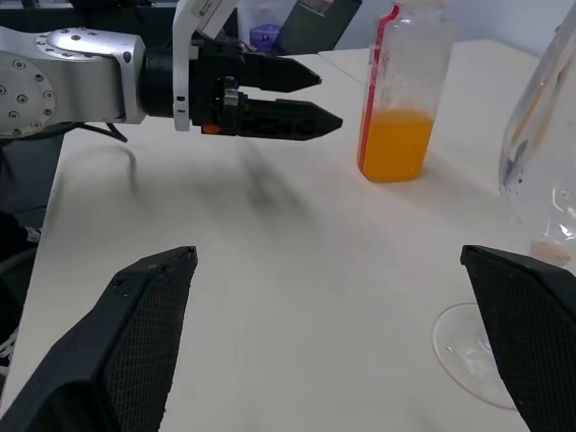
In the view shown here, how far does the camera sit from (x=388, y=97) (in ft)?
1.032

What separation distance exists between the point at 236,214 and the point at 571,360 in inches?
10.62

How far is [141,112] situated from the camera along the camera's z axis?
0.293m

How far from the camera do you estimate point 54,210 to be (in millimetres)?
319

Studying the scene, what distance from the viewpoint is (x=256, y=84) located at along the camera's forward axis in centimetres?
31.0

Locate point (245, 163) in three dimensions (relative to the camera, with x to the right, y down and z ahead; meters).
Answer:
(-0.041, -0.050, 0.385)

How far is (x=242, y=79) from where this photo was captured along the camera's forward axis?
11.79 inches

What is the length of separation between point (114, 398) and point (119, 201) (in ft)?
0.971

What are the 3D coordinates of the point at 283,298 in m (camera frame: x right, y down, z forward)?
(-0.002, 0.052, 0.251)

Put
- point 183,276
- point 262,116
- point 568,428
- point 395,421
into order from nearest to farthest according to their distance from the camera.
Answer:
point 568,428 → point 183,276 → point 395,421 → point 262,116

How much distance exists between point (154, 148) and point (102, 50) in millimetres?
147

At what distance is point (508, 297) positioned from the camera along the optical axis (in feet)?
0.269

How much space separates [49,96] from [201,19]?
4.37 inches

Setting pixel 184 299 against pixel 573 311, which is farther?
pixel 184 299

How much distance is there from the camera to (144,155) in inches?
15.64

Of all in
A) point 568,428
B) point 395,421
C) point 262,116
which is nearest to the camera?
point 568,428

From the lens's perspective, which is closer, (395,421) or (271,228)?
(395,421)

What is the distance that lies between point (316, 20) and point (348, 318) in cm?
95.5

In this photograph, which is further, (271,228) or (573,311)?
(271,228)

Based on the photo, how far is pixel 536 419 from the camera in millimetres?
73

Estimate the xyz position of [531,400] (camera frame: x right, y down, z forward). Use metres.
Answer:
(0.046, 0.035, 0.074)

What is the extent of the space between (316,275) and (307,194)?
98mm

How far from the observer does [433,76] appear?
1.019ft
